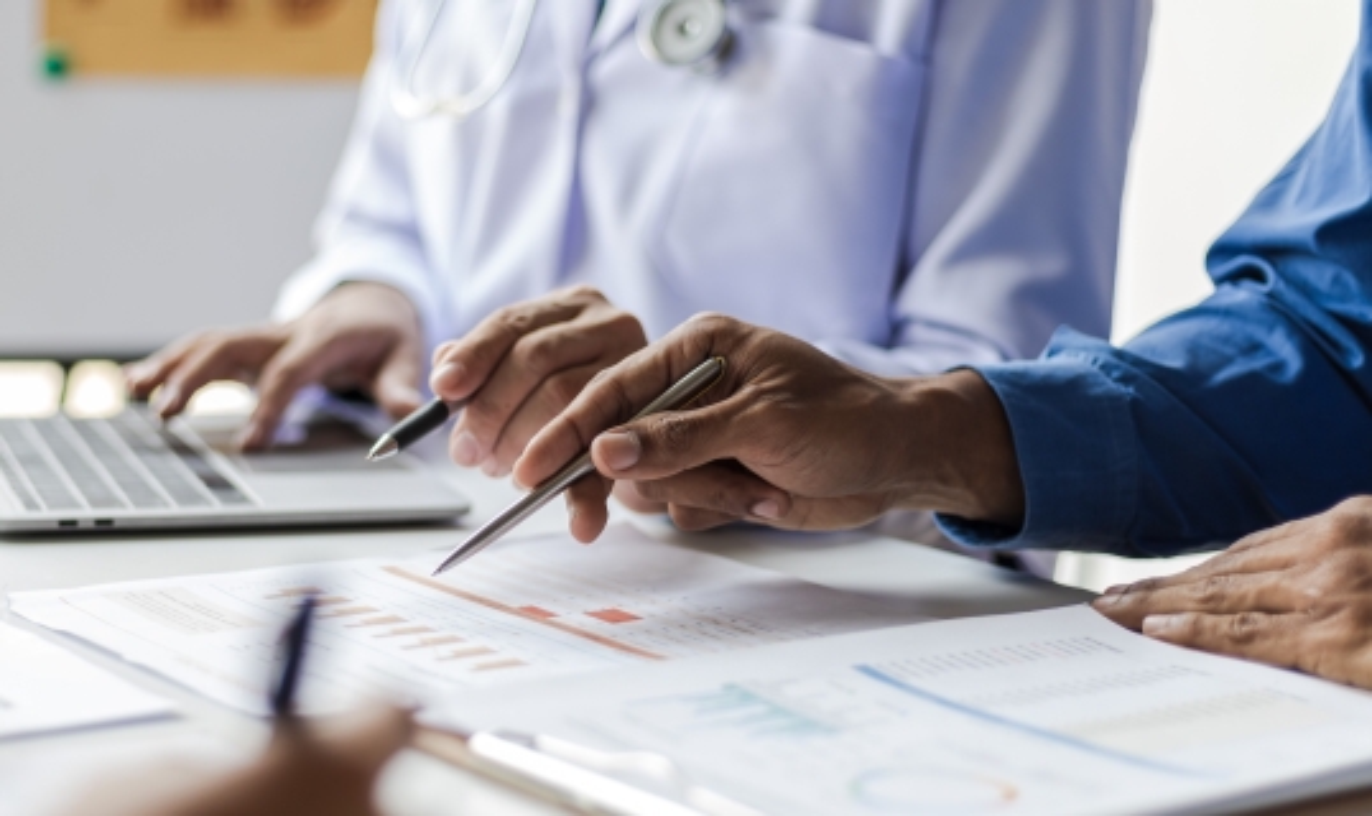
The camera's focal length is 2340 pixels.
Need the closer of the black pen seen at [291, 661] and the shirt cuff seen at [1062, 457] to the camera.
black pen
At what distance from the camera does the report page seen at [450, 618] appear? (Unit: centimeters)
72.7
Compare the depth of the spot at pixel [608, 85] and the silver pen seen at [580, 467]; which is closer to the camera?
silver pen seen at [580, 467]
